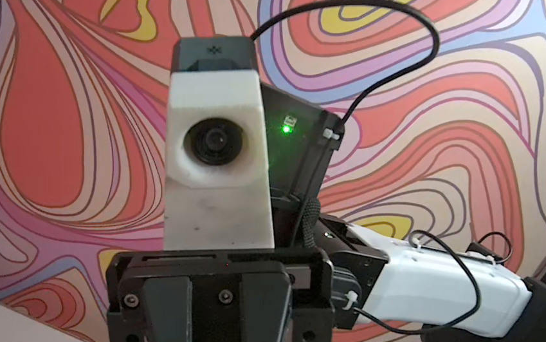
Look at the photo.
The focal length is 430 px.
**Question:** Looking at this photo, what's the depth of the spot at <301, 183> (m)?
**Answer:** 0.267

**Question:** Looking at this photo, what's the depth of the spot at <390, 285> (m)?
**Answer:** 0.332

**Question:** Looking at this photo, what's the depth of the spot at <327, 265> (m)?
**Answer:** 0.194

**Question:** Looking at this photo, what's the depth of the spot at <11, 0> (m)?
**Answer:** 0.683

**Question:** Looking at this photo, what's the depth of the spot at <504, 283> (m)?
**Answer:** 0.401

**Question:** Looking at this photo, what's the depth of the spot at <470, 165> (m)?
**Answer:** 0.757

